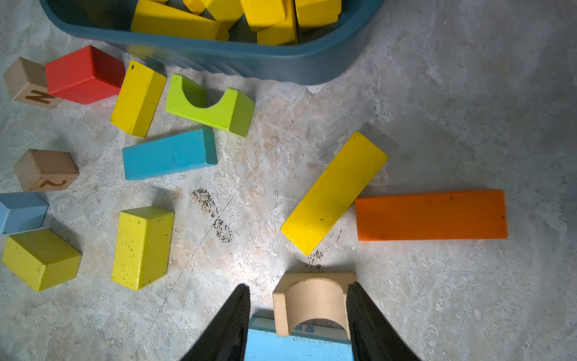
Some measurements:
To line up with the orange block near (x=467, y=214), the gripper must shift right.
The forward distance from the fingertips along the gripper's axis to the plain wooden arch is 3.9 cm.
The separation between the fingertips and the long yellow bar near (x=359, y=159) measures 9.3 cm.
